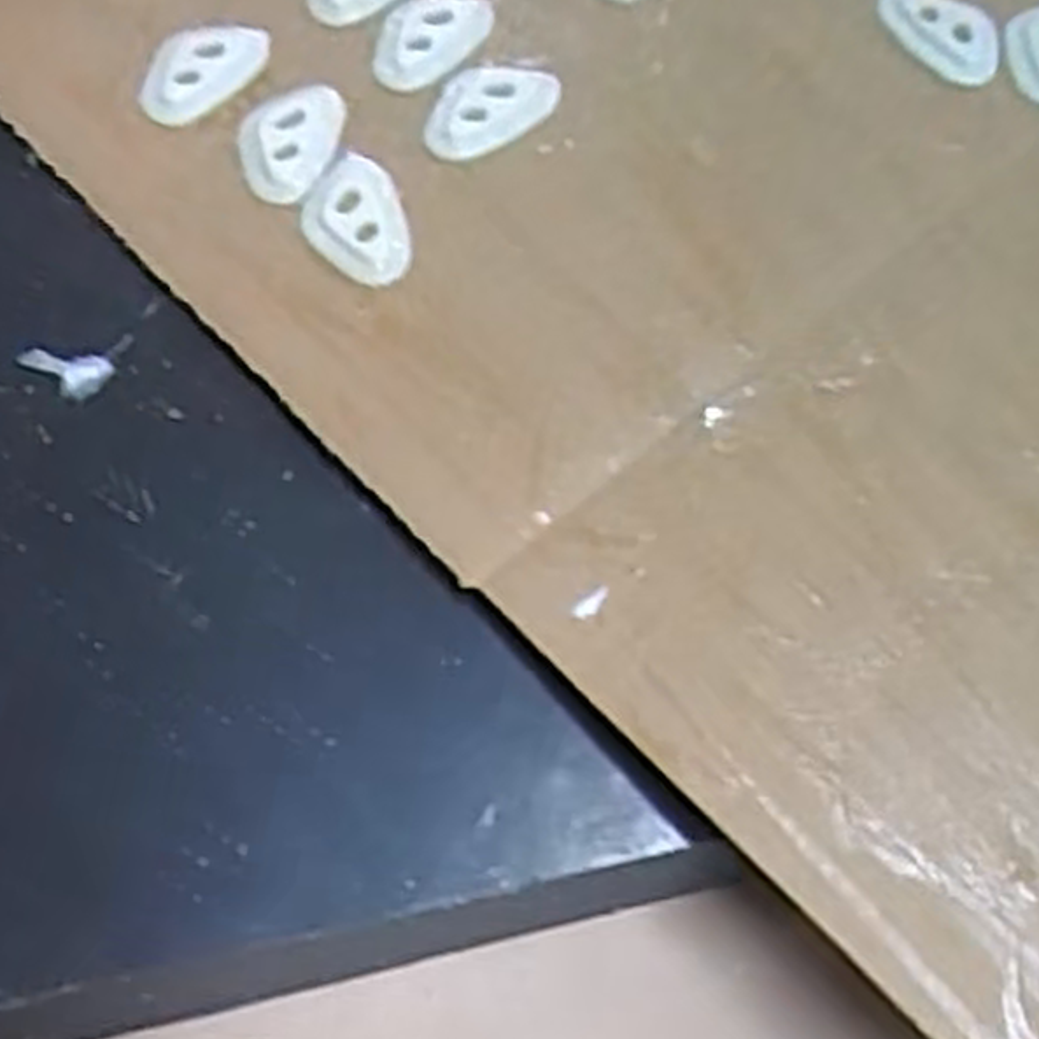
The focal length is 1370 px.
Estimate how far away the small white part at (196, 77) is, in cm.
24.3
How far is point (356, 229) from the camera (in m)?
0.228
